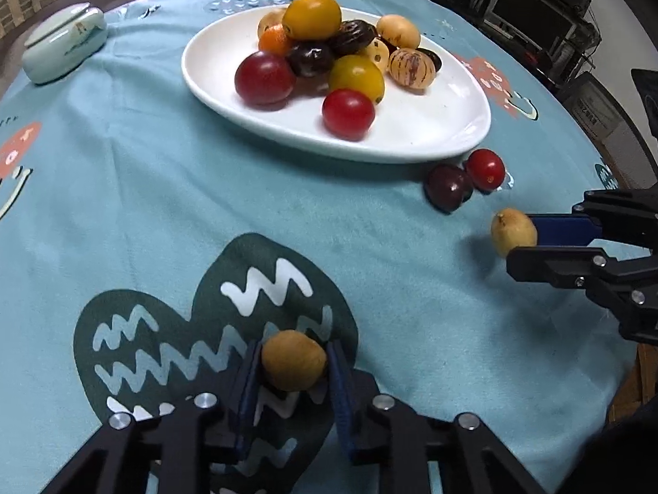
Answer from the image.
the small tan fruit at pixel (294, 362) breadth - 26 mm
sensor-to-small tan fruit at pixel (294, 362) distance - 105 mm
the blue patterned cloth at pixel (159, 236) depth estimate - 139 mm
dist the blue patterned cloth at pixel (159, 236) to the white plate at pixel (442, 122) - 220 mm
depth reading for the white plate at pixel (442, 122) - 184 mm
